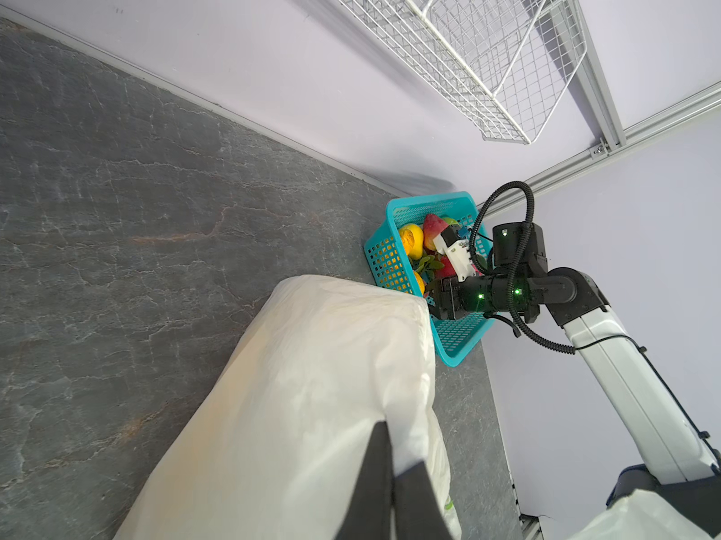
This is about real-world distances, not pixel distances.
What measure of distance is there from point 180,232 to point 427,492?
0.38 metres

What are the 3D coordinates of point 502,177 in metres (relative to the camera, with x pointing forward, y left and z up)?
(0.741, -0.363, 0.219)

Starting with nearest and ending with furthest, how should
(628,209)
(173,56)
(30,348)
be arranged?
(30,348) → (173,56) → (628,209)

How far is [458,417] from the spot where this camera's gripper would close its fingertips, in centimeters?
58.4

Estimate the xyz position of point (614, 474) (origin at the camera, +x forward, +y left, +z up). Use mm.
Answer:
(586, -523, -393)

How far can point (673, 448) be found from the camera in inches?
11.97

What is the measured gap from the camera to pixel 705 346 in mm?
514

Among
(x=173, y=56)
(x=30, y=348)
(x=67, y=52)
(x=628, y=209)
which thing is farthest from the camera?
(x=628, y=209)

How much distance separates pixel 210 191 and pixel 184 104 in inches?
4.49

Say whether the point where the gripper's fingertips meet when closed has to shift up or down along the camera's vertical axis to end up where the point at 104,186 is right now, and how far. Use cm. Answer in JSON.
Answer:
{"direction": "up", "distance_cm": 12.9}

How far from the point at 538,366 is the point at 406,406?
2.518ft

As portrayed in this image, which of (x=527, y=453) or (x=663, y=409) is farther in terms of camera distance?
(x=527, y=453)

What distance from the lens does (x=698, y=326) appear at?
1.716 ft

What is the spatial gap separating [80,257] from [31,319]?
0.192 ft

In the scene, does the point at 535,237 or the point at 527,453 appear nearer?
the point at 535,237

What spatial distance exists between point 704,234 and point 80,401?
0.94m

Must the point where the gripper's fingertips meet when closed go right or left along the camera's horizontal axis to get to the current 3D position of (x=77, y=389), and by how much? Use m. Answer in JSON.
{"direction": "left", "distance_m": 0.241}

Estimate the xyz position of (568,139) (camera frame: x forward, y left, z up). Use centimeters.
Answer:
(62.5, -45.6, 26.7)

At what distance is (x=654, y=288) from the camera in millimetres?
574

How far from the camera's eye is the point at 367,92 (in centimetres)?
47.2

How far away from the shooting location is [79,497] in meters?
0.26

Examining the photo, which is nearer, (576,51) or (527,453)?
(576,51)

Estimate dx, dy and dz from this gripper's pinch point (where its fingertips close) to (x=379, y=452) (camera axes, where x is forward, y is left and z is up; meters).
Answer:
(-0.015, 0.002, 0.005)

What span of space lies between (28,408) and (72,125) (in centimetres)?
24.6

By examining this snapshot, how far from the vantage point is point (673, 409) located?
1.010 ft

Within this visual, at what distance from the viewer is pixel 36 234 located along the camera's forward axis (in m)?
0.29

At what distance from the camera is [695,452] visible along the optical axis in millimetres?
291
